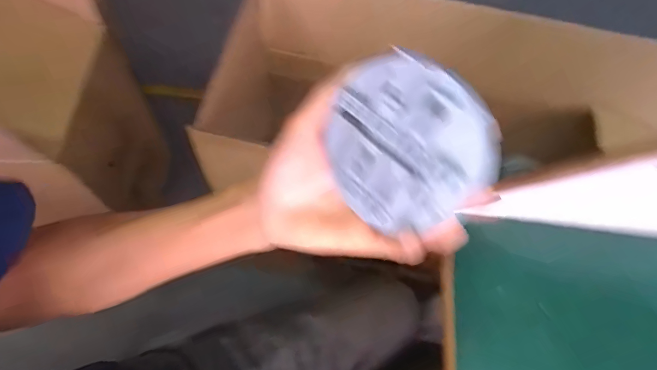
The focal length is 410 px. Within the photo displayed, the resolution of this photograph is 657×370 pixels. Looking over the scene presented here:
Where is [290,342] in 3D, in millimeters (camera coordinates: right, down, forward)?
(-46, 188, 491)

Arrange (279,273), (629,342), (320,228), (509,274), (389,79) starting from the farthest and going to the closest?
(279,273) → (509,274) → (629,342) → (320,228) → (389,79)

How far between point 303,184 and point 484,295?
1.130ft

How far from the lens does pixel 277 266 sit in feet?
3.43

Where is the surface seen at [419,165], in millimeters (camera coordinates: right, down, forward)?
(50, -11, 228)

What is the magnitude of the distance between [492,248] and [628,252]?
14.5cm

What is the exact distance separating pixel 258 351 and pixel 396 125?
1.186 ft

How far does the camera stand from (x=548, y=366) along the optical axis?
18.24 inches

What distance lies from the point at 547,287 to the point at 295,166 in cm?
38.1

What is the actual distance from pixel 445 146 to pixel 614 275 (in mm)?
393

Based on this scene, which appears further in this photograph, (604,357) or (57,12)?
(57,12)

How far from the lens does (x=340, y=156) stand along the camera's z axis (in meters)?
0.27

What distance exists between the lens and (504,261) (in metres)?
0.52

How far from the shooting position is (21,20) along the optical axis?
740 mm

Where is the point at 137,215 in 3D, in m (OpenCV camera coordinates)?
(-0.154, 0.025, 0.331)

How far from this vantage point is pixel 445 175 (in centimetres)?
21.7

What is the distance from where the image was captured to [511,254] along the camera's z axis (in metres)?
0.52

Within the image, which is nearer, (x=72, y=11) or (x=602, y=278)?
(x=602, y=278)

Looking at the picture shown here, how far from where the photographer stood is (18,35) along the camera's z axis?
768 mm

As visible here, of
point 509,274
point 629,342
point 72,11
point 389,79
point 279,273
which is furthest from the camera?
point 279,273

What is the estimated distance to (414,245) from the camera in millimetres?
247

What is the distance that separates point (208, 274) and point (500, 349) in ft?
2.48

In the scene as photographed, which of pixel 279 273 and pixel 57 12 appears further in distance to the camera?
pixel 279 273
